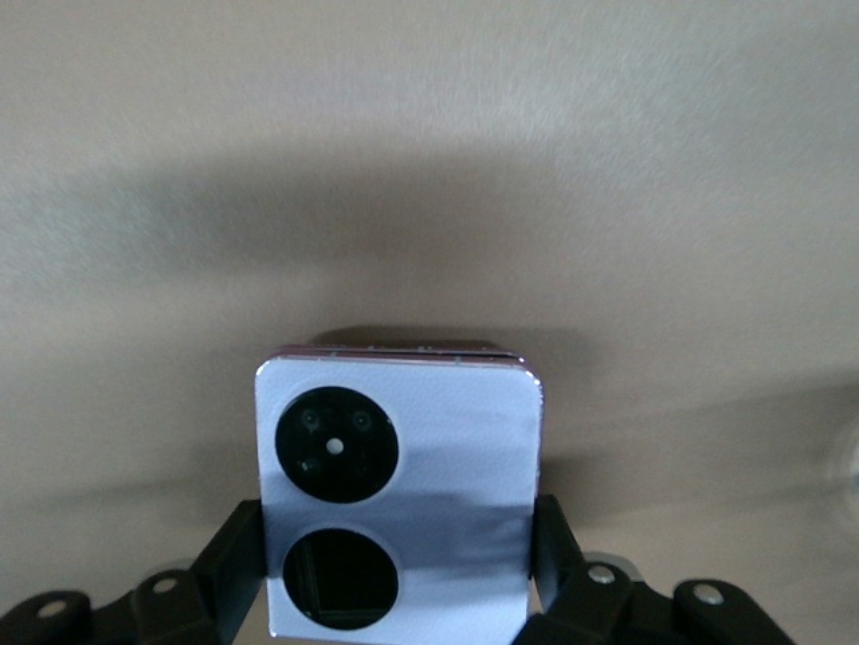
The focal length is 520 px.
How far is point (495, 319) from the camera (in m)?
0.15
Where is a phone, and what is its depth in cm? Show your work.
Location: (400, 450)
Edge pixels: (262, 495), (534, 495)
Apparent span = 534 - 262 = 272 px
Real span ≈ 7.0 cm
Distance = focal length * real span / apparent span = 520 * 7.0 / 272 = 13.4 cm
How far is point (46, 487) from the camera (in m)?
0.17
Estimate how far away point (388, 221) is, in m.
0.14
